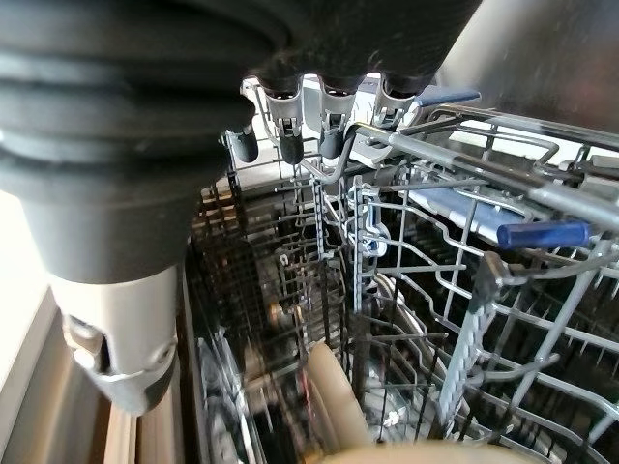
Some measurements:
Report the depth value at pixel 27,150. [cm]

5.6 cm.

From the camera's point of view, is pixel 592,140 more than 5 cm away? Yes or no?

Yes.

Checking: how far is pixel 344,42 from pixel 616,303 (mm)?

243 mm.

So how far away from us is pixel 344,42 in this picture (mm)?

70 mm.

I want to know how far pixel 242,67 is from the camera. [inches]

2.2 in.

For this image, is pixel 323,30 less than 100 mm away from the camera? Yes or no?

Yes.

